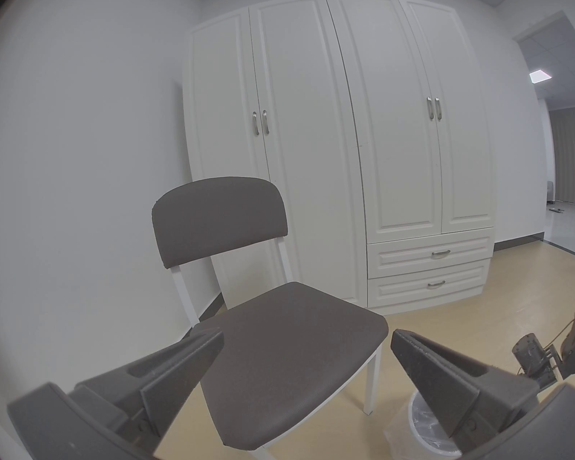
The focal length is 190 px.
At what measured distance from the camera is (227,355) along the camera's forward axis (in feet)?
1.090

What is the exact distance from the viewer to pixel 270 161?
80.7 centimetres

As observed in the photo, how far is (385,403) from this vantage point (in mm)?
443

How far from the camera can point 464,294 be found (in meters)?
0.791

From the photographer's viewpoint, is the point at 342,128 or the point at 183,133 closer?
the point at 342,128

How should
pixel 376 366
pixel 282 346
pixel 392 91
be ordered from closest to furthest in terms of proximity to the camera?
pixel 282 346 → pixel 376 366 → pixel 392 91

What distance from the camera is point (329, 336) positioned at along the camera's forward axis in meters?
0.343

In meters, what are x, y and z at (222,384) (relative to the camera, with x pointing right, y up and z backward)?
(-0.120, -0.267, -0.260)

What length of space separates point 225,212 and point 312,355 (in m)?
0.406

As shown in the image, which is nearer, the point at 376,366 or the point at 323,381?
the point at 323,381

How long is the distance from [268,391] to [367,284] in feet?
2.515

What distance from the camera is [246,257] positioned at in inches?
36.48

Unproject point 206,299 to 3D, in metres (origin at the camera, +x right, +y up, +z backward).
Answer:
(-0.544, -0.453, -1.151)

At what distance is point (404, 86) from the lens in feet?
2.051

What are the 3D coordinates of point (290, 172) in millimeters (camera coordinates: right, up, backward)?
(12, 253, -804)

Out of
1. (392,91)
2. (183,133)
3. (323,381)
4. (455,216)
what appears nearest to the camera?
(323,381)

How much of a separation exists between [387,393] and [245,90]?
4.552 ft

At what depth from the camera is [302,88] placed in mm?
709

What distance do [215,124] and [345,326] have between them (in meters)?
0.953

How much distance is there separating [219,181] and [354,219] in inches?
22.90

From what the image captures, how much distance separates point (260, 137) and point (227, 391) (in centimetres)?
86.8

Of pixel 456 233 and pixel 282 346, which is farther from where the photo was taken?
pixel 456 233

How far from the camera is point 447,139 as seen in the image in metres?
0.642
